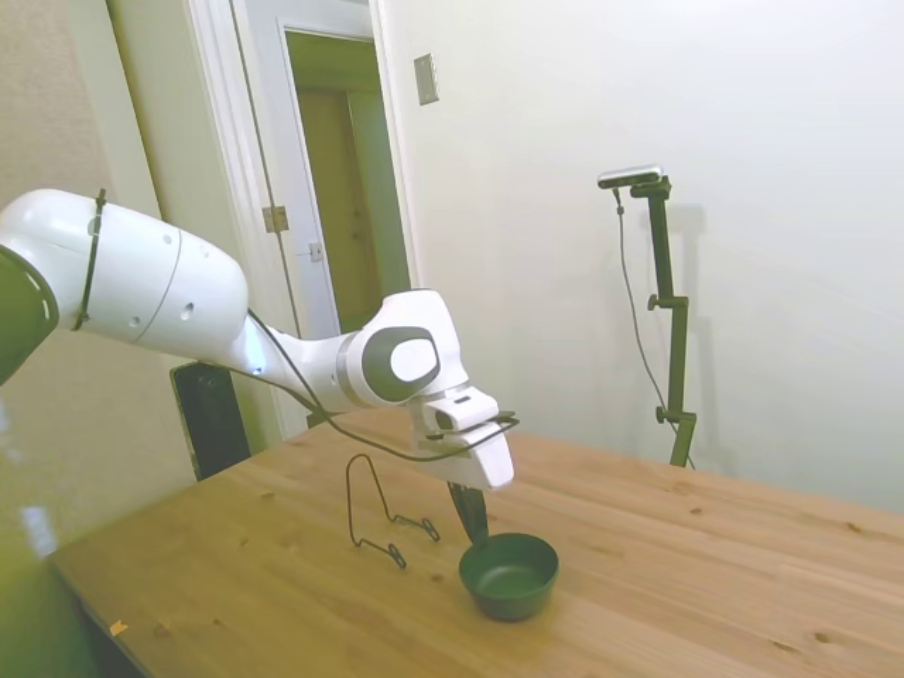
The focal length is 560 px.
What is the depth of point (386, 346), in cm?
61.2
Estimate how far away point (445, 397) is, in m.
0.688
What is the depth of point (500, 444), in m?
0.657
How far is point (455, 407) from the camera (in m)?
0.667
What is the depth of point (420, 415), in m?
0.699
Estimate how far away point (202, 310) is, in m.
0.470
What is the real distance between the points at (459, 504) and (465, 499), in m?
0.024
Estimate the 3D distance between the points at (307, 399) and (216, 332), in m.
0.216
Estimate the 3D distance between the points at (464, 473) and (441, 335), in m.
0.173
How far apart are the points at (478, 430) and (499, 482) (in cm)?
6.4
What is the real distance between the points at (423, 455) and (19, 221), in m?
0.530
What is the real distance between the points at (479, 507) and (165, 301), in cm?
45.3
